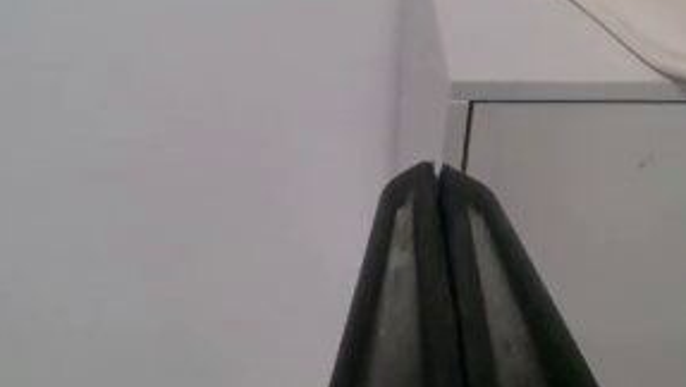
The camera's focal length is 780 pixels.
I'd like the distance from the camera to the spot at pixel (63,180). about 27.0 inches
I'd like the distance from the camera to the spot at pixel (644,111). about 13.0 inches
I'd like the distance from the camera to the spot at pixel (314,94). about 25.1 inches
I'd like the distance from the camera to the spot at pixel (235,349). about 32.5 inches
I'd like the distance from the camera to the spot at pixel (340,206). about 27.8 inches
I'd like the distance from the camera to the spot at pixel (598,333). about 16.5 inches
